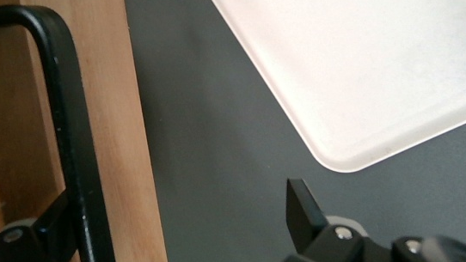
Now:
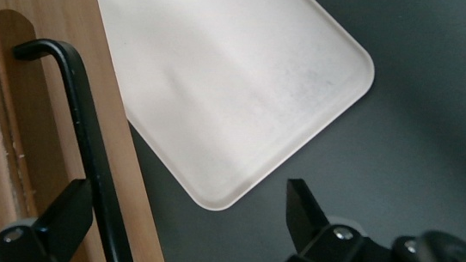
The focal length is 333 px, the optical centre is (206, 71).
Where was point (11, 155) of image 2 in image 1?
moved
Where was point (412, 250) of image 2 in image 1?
on the gripper
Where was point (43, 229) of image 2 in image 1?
on the gripper
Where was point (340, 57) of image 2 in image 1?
out of view
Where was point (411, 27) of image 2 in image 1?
out of view
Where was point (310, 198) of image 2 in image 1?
on the gripper
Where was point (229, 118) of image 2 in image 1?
[378, 72]
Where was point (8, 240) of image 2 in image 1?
on the gripper
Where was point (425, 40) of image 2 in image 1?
out of view
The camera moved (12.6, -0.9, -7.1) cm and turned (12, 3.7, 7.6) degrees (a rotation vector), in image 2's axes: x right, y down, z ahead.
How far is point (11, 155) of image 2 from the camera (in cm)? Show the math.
Same point in image 1: it moved, so can't triangulate
Depth ~ 14.7 cm
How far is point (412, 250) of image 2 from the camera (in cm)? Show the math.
Same point in image 1: it moves with the camera, so can't triangulate
Depth ~ 8.7 cm
